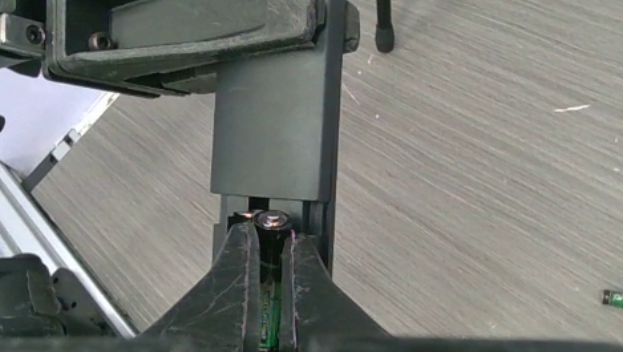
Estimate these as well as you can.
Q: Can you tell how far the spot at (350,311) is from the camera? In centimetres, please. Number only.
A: 9.2
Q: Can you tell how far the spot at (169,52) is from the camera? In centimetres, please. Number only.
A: 15.9
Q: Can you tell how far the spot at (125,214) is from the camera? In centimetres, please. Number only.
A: 58.0
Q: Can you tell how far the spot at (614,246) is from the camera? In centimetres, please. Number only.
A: 40.6
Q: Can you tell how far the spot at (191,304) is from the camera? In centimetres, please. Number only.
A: 9.3
